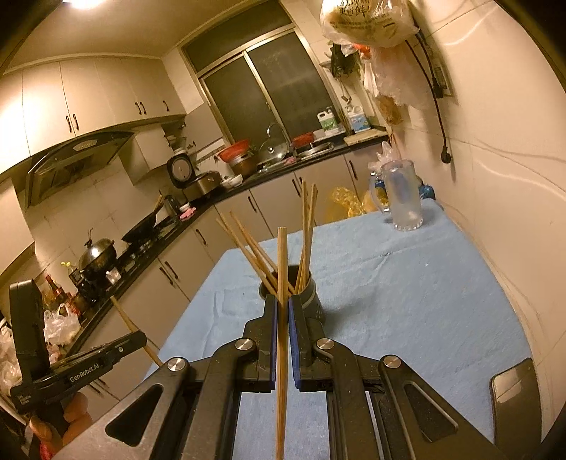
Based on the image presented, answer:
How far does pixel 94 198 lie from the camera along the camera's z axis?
116.5 cm

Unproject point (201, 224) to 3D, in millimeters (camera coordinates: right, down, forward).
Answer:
(-573, -152, 1526)

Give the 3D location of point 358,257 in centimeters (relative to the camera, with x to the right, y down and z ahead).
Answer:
(16.9, 2.7, 44.4)

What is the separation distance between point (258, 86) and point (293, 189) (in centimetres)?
114.3

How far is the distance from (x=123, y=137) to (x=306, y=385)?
160.7cm

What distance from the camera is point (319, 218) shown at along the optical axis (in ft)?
5.228

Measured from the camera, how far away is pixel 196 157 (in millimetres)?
2051

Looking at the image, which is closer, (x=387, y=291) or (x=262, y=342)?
(x=262, y=342)

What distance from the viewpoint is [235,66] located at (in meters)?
1.553

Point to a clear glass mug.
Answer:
[403,198]

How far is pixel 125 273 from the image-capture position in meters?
0.960

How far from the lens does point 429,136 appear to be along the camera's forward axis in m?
0.564

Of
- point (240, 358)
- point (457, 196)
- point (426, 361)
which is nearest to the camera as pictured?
point (240, 358)

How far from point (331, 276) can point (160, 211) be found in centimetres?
185.5

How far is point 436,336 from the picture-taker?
0.724ft

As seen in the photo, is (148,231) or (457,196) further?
(148,231)

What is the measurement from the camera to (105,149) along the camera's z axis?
1.003 meters

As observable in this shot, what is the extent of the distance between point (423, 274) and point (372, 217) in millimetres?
263
